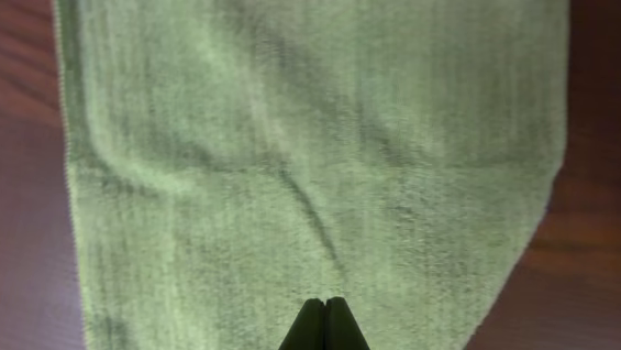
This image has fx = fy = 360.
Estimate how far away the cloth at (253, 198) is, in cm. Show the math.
True span: about 30.1 cm
Edges: (70, 198), (546, 198)
Span in pixels = 546 - 70 = 476 px
Distance = focal length * true span / span in pixels = 360 * 30.1 / 476 = 22.8 cm
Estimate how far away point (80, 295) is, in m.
0.233
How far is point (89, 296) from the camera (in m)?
0.233
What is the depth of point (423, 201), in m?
0.223
